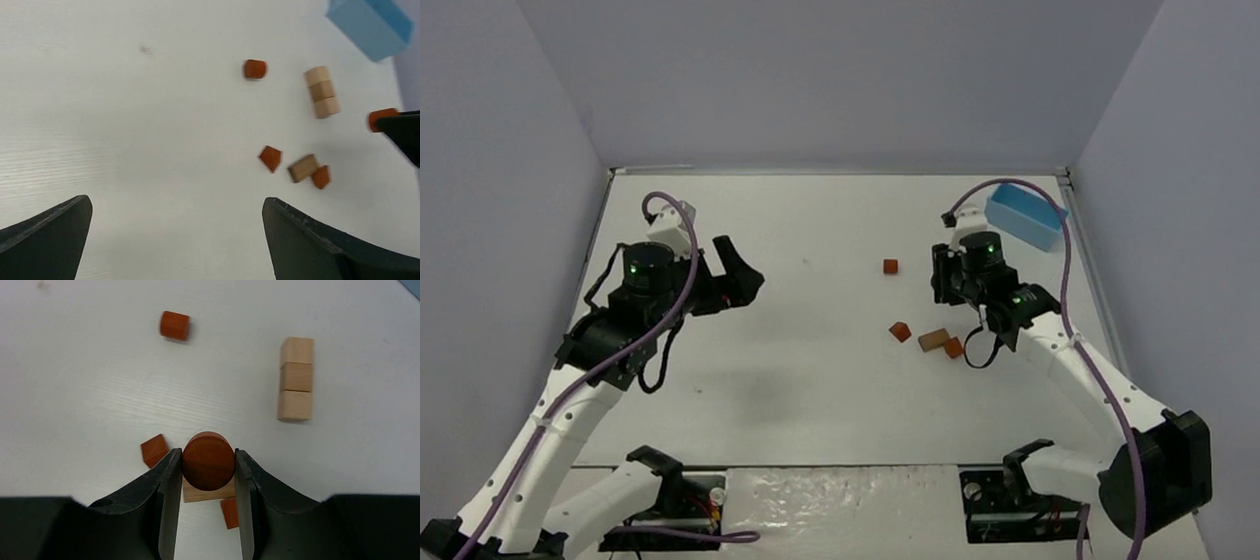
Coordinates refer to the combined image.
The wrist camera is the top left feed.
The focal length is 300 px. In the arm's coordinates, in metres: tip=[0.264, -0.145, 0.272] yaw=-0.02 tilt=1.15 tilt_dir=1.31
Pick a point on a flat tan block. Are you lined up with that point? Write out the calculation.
Flat tan block: at (303, 167)
Spot straight below the gripper: (88, 219)
Offset right in the image ≈ 0.343 m
Offset up in the image ≈ 0.092 m
Image right, in the arm's axes = (cos(yaw), sin(yaw)) = (cos(-0.02), sin(-0.02)) = (1.000, -0.020)
Image up, in the arm's axes = (-sin(yaw), cos(yaw)) = (0.020, 1.000)
Move = offset right × image right + offset up × image up = 0.343 × (1.000, -0.020) + 0.092 × (0.020, 1.000) = (0.345, 0.085) m
Goal = tip + move = (0.264, -0.145) + (0.345, 0.085) = (0.609, -0.060) m
Length of the move = √(0.345² + 0.085²) = 0.355 m
Lined up (within 0.02 m)? 0.355 ≥ 0.02, so no
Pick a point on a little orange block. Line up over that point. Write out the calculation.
Little orange block: at (321, 177)
Spot straight below the gripper: (88, 219)
Offset right in the image ≈ 0.383 m
Offset up in the image ≈ 0.078 m
Image right, in the arm's axes = (cos(yaw), sin(yaw)) = (cos(-0.02), sin(-0.02)) = (1.000, -0.020)
Image up, in the arm's axes = (-sin(yaw), cos(yaw)) = (0.020, 1.000)
Move = offset right × image right + offset up × image up = 0.383 × (1.000, -0.020) + 0.078 × (0.020, 1.000) = (0.385, 0.070) m
Goal = tip + move = (0.264, -0.145) + (0.385, 0.070) = (0.649, -0.075) m
Length of the move = √(0.385² + 0.070²) = 0.391 m
Already lined up (within 0.02 m)? 0.391 ≥ 0.02, so no
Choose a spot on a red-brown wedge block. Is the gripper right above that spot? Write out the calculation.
Red-brown wedge block: at (270, 158)
Spot straight below the gripper: (88, 219)
Offset right in the image ≈ 0.278 m
Offset up in the image ≈ 0.103 m
Image right, in the arm's axes = (cos(yaw), sin(yaw)) = (cos(-0.02), sin(-0.02)) = (1.000, -0.020)
Image up, in the arm's axes = (-sin(yaw), cos(yaw)) = (0.020, 1.000)
Move = offset right × image right + offset up × image up = 0.278 × (1.000, -0.020) + 0.103 × (0.020, 1.000) = (0.280, 0.097) m
Goal = tip + move = (0.264, -0.145) + (0.280, 0.097) = (0.544, -0.048) m
Length of the move = √(0.280² + 0.097²) = 0.296 m
Lined up (within 0.02 m)? 0.296 ≥ 0.02, so no
